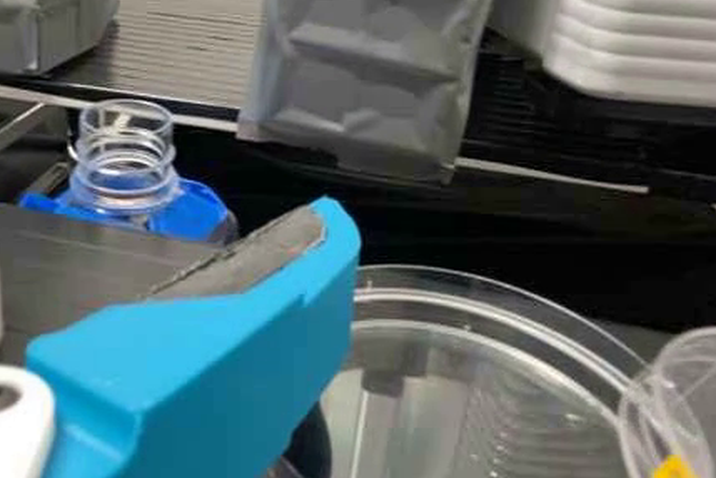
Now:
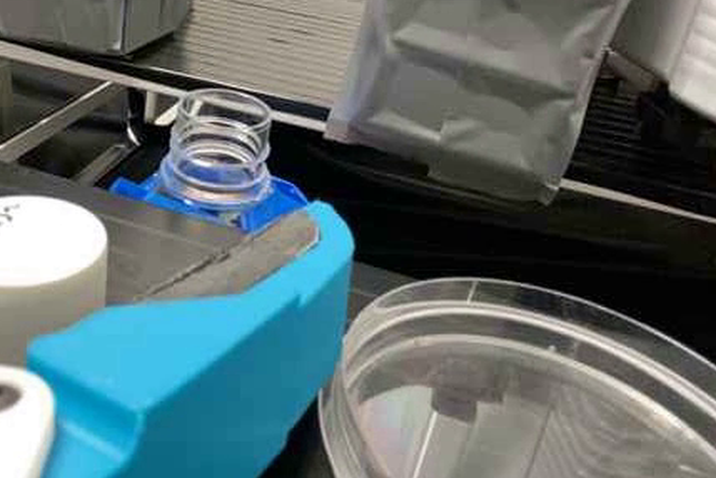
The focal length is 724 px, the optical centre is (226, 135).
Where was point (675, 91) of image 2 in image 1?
[547, 66]
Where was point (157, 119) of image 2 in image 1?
hidden
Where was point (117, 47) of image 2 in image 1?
[34, 67]
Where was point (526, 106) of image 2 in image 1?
[416, 92]
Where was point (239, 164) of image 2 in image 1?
[146, 169]
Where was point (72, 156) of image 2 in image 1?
[14, 179]
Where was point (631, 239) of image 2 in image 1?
[556, 212]
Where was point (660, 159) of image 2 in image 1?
[552, 132]
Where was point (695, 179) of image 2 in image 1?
[583, 148]
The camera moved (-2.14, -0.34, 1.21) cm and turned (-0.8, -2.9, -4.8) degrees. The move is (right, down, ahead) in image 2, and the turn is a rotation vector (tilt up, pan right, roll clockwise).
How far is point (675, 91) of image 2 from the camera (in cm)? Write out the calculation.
Same point in image 1: (547, 66)
Lens distortion: too large to triangulate
Estimated depth: about 27.2 cm
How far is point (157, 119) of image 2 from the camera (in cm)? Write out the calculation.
Same point in image 1: hidden, so can't triangulate
Estimated depth: about 66.0 cm
